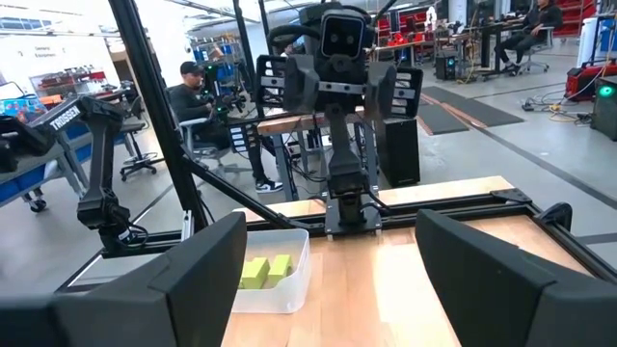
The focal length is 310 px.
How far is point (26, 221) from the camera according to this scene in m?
3.326

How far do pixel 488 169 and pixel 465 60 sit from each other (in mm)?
3937

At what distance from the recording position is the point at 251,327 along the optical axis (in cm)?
50.4

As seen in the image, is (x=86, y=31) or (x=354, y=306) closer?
(x=354, y=306)

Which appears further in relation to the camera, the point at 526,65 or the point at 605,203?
the point at 526,65

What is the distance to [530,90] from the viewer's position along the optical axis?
4538mm

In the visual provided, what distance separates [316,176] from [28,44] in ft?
14.504

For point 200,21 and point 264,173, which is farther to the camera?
point 200,21

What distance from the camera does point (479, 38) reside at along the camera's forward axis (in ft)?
17.673

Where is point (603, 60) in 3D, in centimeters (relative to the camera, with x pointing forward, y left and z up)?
(374.2, -361.4, 133.7)

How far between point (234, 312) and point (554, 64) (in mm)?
6880

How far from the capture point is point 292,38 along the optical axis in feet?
1.287

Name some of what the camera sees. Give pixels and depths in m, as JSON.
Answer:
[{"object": "seated person", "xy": [198, 96], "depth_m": 2.302}]

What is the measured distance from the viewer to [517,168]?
256.8 cm

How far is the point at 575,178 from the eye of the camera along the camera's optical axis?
2276 mm

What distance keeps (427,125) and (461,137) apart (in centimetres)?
61.5

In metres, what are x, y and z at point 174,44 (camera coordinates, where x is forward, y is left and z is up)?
(4.744, 2.042, 1.929)

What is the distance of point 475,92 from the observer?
5054mm
